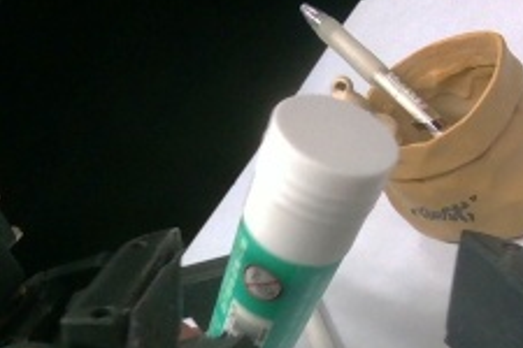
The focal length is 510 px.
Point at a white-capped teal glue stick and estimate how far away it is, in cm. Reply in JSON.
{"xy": [326, 154], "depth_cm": 9.0}
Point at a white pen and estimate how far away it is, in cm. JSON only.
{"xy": [326, 26], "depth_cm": 25.0}
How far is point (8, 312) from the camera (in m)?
0.19
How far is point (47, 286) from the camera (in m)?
0.20
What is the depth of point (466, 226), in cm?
23.6
